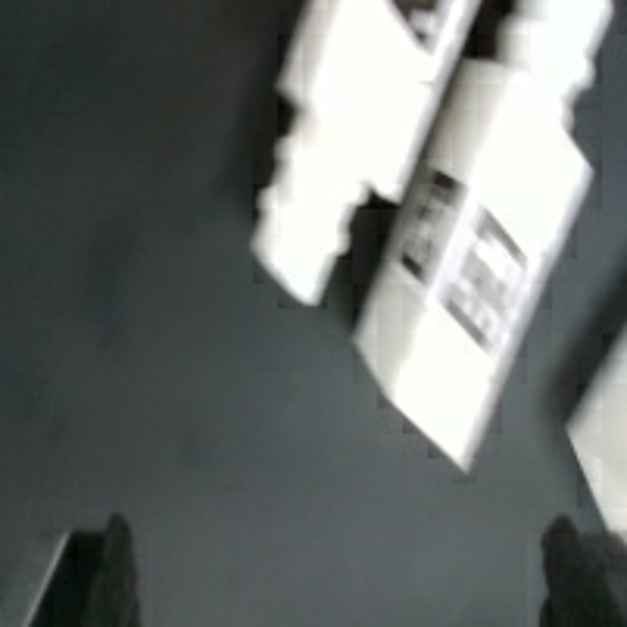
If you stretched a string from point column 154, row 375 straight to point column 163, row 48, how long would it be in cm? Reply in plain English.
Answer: Going straight from point column 154, row 375 to point column 163, row 48 covers 6 centimeters.
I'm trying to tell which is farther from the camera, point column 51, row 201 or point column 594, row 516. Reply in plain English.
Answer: Of point column 51, row 201 and point column 594, row 516, the camera is farther from point column 594, row 516.
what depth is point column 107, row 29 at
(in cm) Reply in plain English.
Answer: The distance between the lens and point column 107, row 29 is 13 centimeters.
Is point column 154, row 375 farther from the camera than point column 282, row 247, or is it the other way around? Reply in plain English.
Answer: Between point column 154, row 375 and point column 282, row 247, the more distant from the lens is point column 154, row 375.
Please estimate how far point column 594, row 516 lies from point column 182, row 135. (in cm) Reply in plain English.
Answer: A string stretched from point column 594, row 516 to point column 182, row 135 would measure 19 centimeters.
